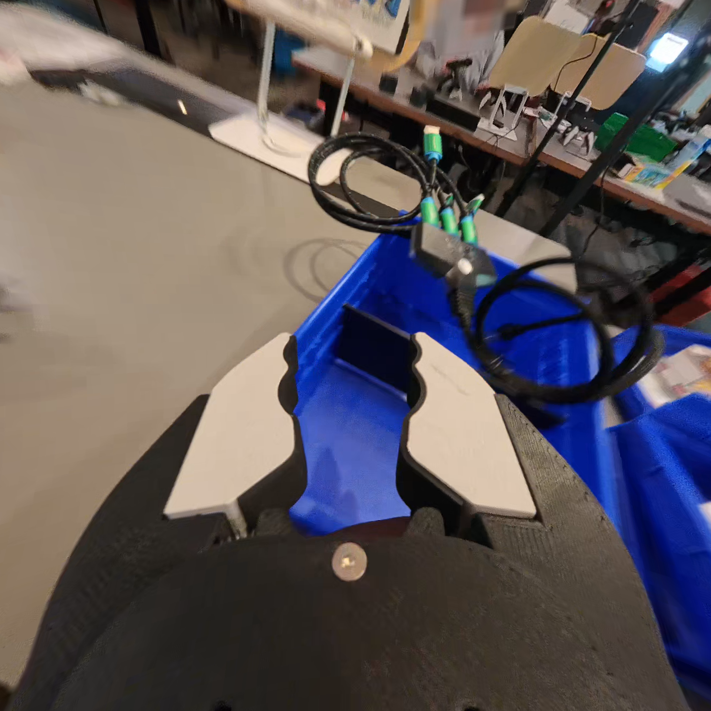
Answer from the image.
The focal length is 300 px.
Comparing point x=611, y=590 and point x=271, y=292, the smaller distance from the camera belongs to point x=611, y=590.
Point x=467, y=332 has a depth from the camera of 255 mm.
Along the camera's viewing axis, point x=660, y=498 is 271 mm out.
Point x=553, y=204 is farther from the camera than point x=242, y=314 by 2748 mm.
The distance separating point x=271, y=292 and point x=626, y=539 is roughly 434 mm.
Along the camera's viewing axis, point x=626, y=539 is 280 mm out.
